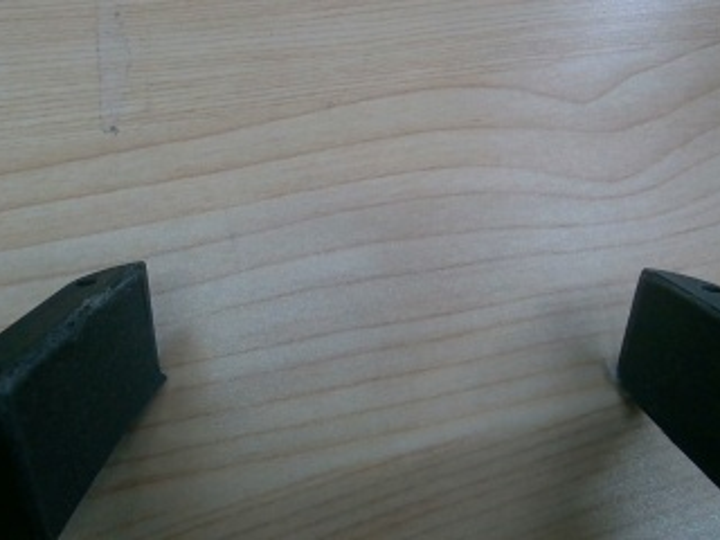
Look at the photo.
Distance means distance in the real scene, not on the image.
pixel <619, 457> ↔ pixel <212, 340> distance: 8.7cm
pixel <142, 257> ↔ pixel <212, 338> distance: 2.6cm
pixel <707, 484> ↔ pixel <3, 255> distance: 15.8cm
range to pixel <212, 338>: 10.4cm
